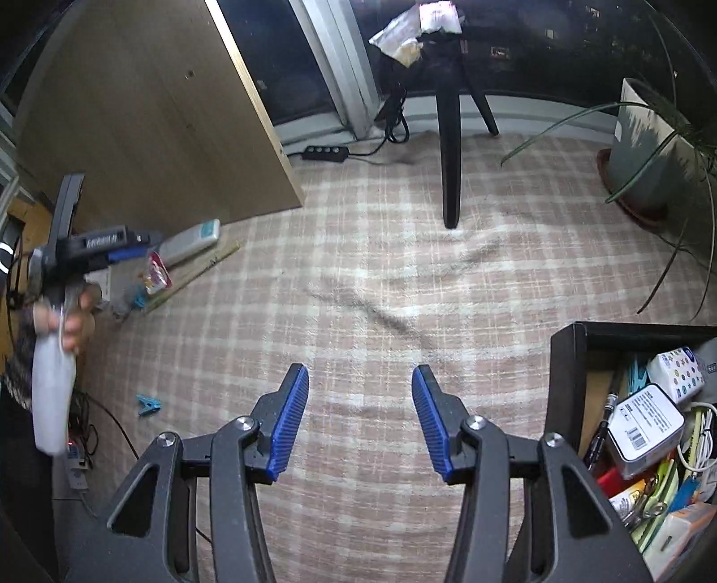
(1) Not the pixel distance, the real one: how far is the spot at pixel (x=142, y=186) from the spot at pixel (x=255, y=474)? (Unit: centimeters)
Solution: Best guess: 40.2 cm.
(2) Depth estimate for the spot at pixel (x=477, y=109), please. (Unit: centimeters)
Solution: The camera is 29.6 cm from the spot at pixel (x=477, y=109).
(3) depth of the spot at pixel (x=300, y=91)
(Unit: centimeters)
Solution: I'd say 31.1 cm.
(4) What's the length of the vector from the spot at pixel (x=477, y=109) to the spot at pixel (x=315, y=286)? (Unit: centimeters)
Solution: Roughly 32.8 cm.
(5) Say which is nearer to the lens: the spot at pixel (x=255, y=474) or the spot at pixel (x=142, y=186).
Solution: the spot at pixel (x=255, y=474)
(6) Depth difference? the spot at pixel (x=315, y=286) vs. the spot at pixel (x=167, y=442). (Unit: centimeters)
Solution: Looks like 21.7 cm.
